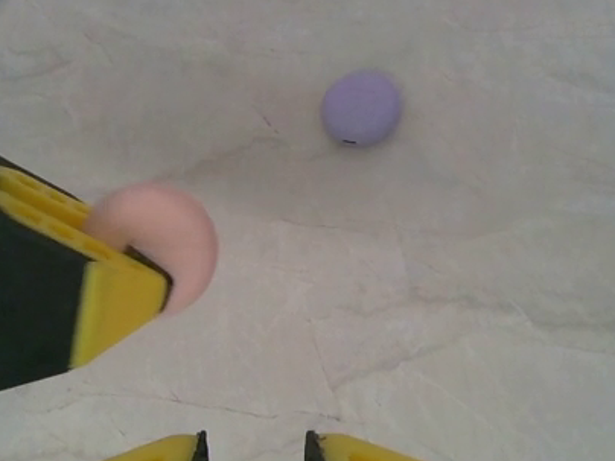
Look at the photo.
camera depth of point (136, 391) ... 35.8 cm
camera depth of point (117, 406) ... 35.7 cm
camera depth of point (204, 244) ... 20.6 cm
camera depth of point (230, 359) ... 35.5 cm
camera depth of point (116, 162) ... 42.7 cm
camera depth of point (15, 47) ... 49.5 cm
